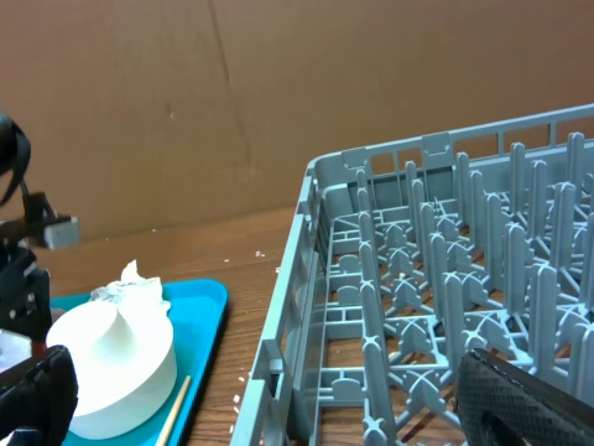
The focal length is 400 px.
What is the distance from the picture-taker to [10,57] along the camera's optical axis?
0.576 metres

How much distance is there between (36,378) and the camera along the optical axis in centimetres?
7.6

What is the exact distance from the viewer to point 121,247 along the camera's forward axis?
2.167ft

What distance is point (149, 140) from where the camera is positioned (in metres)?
0.621

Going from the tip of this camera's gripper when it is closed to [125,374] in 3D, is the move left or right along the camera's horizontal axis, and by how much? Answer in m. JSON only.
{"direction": "left", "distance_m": 0.123}

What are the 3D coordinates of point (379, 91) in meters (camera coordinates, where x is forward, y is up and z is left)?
(0.559, 0.181, -0.112)

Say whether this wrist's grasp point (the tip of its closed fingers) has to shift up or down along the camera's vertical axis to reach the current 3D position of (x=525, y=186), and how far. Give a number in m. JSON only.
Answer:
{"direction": "up", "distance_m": 0.073}

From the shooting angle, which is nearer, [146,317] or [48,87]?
[146,317]

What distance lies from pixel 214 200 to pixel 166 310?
0.833 feet

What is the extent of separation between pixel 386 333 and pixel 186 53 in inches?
17.98

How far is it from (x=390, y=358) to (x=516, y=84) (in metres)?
0.419

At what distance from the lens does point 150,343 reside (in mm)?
325

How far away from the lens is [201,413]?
31.9cm

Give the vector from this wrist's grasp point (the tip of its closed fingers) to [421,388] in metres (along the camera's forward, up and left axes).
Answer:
(0.169, -0.071, -0.087)

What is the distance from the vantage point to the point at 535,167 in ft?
1.272

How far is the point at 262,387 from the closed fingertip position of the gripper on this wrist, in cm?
11.6

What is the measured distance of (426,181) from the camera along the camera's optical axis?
0.504 metres

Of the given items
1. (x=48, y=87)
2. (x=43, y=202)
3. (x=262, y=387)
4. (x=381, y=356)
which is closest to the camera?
(x=262, y=387)

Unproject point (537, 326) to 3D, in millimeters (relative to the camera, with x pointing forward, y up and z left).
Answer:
(257, -63, -147)

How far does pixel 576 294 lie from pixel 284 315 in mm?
250

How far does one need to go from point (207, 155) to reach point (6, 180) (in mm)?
361

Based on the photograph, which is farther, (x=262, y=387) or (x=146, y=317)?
(x=146, y=317)

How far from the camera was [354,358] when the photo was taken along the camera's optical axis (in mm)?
339

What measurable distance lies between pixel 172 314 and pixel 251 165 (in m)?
0.273

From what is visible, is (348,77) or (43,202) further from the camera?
(348,77)

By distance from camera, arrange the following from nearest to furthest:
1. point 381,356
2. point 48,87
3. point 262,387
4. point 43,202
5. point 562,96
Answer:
1. point 262,387
2. point 381,356
3. point 43,202
4. point 562,96
5. point 48,87

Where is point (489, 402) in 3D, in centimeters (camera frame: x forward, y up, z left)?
(8.6, -3.7, -3.9)
